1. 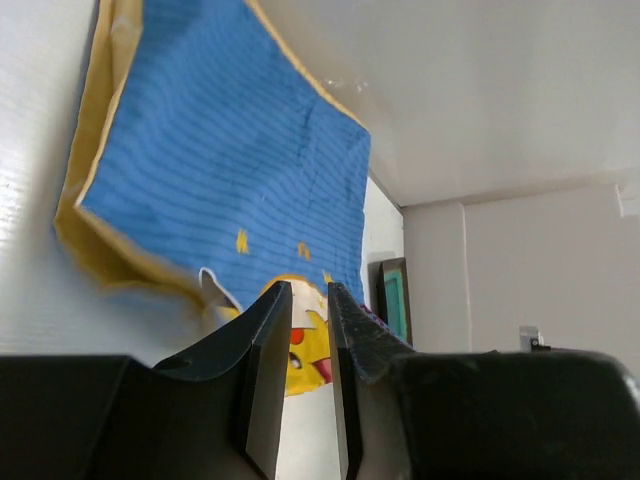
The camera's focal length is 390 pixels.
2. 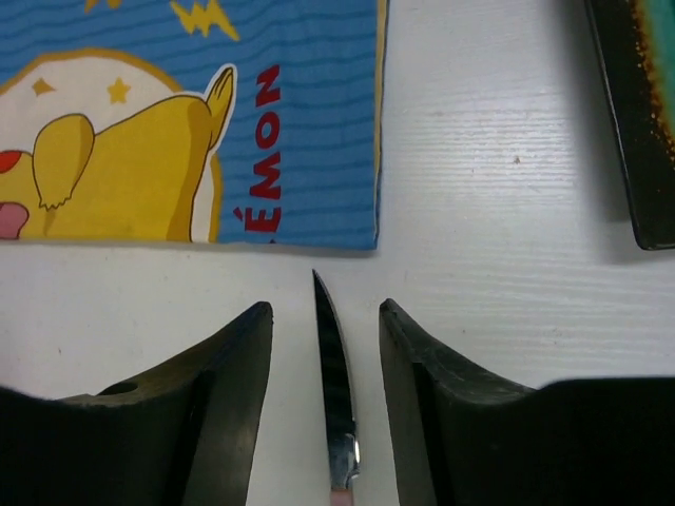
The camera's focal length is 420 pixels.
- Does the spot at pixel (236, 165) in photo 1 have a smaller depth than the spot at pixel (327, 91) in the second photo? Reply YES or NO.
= NO
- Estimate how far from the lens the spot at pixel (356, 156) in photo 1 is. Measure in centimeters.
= 56.8
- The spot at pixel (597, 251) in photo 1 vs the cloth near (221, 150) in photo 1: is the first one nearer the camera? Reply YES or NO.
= NO
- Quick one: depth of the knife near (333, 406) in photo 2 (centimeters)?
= 22.3
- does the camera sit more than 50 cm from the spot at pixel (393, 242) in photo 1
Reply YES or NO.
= YES
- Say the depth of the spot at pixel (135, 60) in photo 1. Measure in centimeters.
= 24.7
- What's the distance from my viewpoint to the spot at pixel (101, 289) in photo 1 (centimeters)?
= 22.9
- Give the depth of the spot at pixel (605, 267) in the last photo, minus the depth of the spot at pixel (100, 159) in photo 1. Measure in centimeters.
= -3.1
